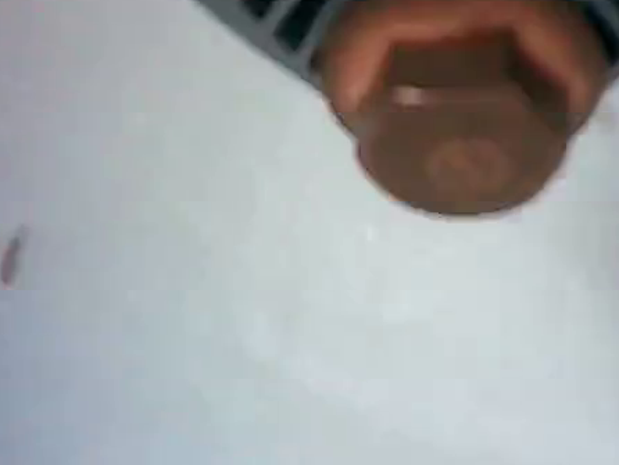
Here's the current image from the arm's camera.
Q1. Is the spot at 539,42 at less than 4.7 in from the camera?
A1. Yes.

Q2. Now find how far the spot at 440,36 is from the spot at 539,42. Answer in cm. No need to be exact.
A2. ~1 cm.

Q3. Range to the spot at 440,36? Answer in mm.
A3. ~62 mm.

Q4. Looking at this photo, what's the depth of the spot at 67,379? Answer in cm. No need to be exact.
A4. ~20 cm.

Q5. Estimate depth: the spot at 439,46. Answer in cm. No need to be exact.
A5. ~6 cm.

